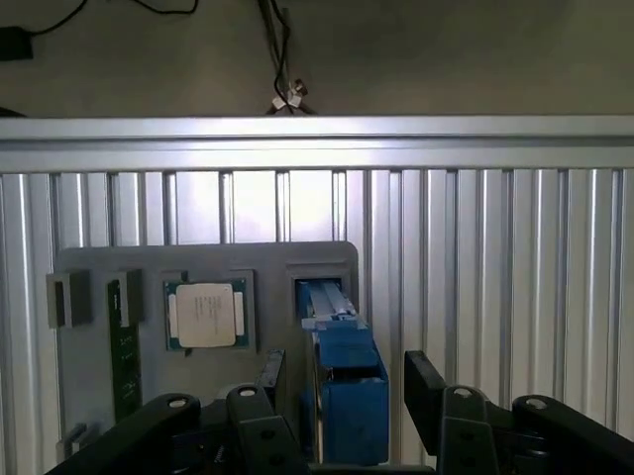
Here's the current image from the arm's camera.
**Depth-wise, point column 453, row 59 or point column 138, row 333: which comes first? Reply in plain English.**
Closer: point column 138, row 333

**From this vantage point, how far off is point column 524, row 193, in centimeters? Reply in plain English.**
27.6cm or so.

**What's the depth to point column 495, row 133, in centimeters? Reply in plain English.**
I'd say 27.3cm.

